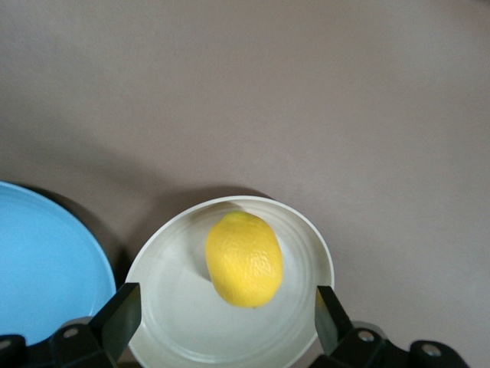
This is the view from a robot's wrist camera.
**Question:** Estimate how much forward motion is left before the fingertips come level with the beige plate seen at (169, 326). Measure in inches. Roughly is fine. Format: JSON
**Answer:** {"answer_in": 4}

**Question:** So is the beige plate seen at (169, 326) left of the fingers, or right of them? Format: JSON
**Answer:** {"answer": "left"}

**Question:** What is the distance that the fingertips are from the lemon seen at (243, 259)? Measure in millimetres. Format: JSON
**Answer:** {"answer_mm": 72}

